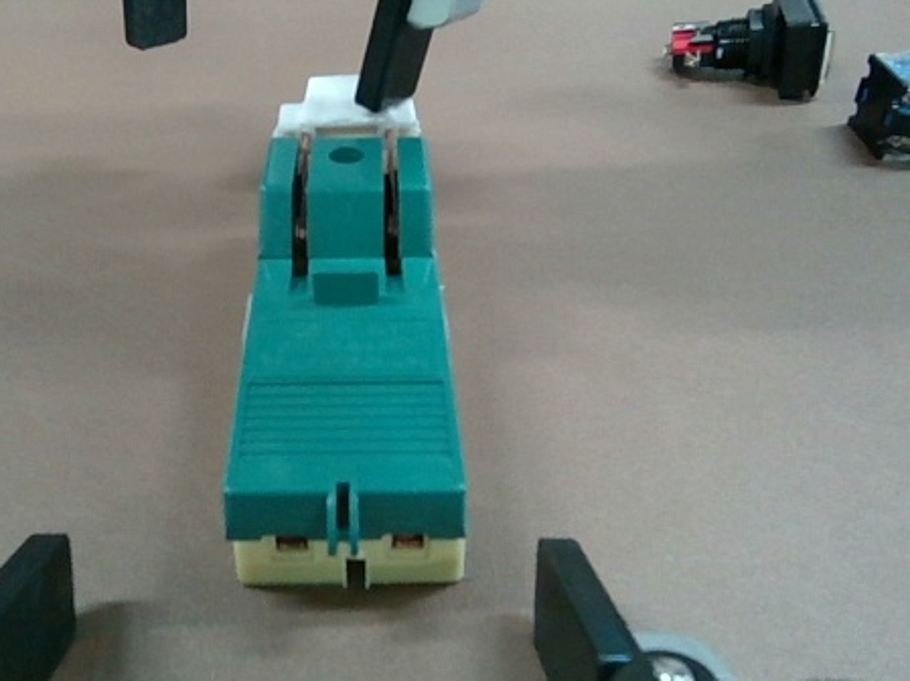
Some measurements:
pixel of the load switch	(x=343, y=384)
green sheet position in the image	not found
